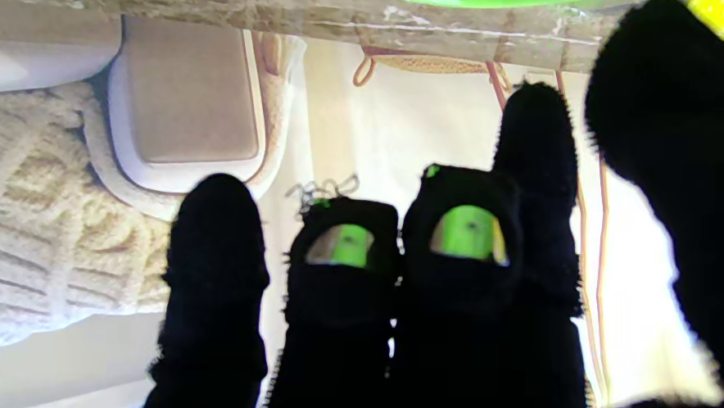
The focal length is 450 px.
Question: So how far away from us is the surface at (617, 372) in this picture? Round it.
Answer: 24in

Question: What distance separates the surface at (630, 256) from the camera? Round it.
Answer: 26in

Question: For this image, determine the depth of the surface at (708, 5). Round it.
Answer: 8in

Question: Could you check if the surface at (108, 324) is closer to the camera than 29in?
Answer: yes

